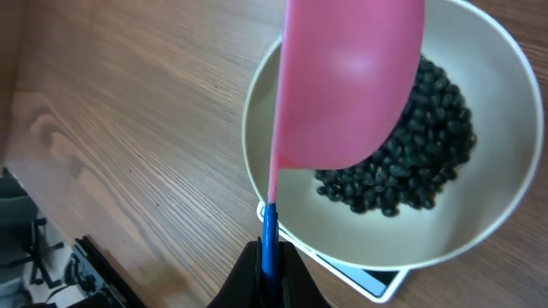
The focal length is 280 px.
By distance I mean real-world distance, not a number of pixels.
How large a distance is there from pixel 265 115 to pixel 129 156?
0.32 metres

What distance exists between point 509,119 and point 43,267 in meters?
2.86

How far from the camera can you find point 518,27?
207 millimetres

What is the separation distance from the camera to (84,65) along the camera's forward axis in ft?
1.62

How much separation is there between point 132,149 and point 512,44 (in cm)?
45.5

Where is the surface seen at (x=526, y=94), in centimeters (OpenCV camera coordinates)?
(12.3, -2.9, 13.3)

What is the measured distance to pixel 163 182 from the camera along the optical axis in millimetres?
404

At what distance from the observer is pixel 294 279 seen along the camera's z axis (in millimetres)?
66

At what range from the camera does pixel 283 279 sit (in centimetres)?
6.8

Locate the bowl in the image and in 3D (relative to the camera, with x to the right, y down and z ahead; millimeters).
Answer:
[479, 214], at (116, 34, 153)

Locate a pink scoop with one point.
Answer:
(347,85)

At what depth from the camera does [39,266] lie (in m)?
2.12

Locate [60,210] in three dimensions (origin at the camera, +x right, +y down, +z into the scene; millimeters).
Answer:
(-430, 117, 561)

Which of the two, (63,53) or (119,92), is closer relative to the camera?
(119,92)

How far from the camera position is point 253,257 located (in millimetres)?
78

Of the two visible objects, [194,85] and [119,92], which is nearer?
[194,85]

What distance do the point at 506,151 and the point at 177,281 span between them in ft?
1.34

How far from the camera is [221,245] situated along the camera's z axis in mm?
357

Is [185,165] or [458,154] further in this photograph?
[185,165]
